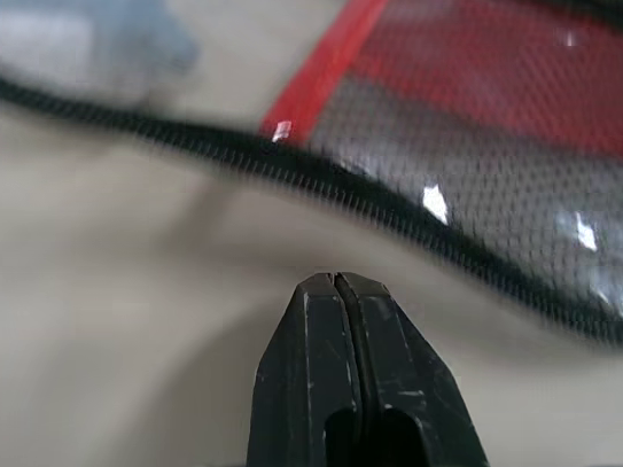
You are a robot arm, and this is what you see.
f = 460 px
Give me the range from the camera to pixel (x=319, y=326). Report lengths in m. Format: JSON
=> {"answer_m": 0.070}
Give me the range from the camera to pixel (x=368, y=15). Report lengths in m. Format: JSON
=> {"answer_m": 0.154}
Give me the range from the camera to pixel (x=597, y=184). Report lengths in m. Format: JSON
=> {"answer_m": 0.127}
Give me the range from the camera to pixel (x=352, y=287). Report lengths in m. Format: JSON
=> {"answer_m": 0.081}
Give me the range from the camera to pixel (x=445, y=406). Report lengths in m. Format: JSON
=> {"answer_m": 0.060}
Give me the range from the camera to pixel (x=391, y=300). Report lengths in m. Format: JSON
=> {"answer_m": 0.078}
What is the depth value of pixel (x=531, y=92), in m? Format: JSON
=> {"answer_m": 0.144}
